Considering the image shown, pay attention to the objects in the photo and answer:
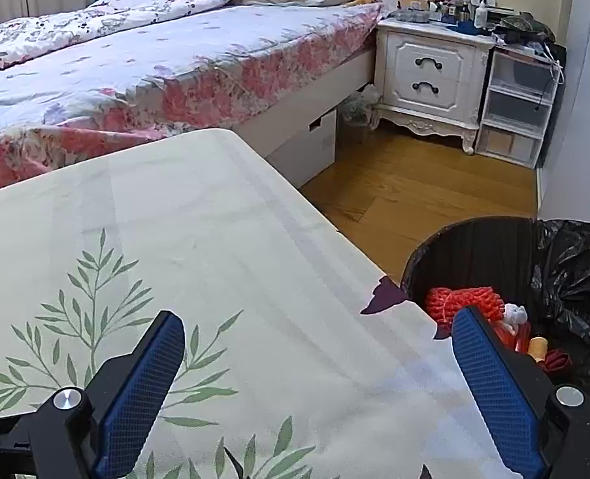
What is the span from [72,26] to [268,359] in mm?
1514

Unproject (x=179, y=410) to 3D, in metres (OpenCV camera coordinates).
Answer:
(-0.059, 0.086, 0.184)

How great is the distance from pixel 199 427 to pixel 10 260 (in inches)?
8.71

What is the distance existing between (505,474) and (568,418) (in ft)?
0.402

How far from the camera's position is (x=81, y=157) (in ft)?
1.884

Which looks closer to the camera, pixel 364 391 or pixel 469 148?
pixel 364 391

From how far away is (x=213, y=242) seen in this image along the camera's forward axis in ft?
0.939

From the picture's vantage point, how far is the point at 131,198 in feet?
1.099

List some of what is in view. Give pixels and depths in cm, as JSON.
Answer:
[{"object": "tablecloth", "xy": [155, 269], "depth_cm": 26.4}]

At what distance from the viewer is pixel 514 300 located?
40.3 cm

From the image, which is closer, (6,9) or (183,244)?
(183,244)

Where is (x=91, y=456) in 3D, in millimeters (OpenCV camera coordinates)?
(-39, 42, 62)

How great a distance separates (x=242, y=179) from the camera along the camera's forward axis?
0.354 metres

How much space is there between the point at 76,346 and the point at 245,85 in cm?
88.6

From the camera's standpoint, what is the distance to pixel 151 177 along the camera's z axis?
36.2 cm

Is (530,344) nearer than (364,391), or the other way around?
(364,391)

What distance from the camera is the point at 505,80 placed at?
1.480m

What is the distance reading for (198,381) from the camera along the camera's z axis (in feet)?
0.647
